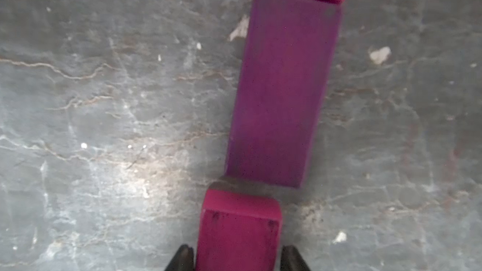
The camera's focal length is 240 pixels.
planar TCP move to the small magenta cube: Left by 0 centimeters, then up by 1 centimeter.
